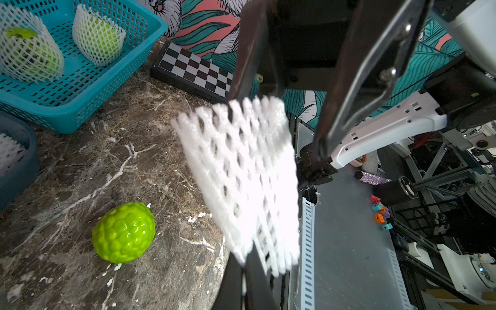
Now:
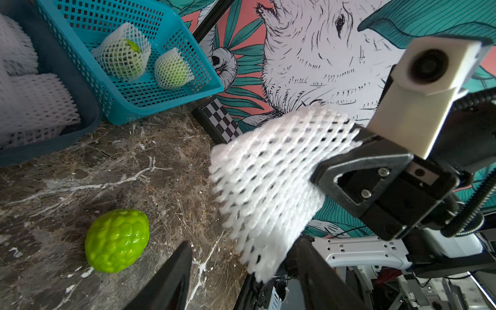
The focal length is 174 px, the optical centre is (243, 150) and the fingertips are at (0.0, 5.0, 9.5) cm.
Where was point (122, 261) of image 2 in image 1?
[135, 249]
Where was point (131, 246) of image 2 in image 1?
[134, 236]
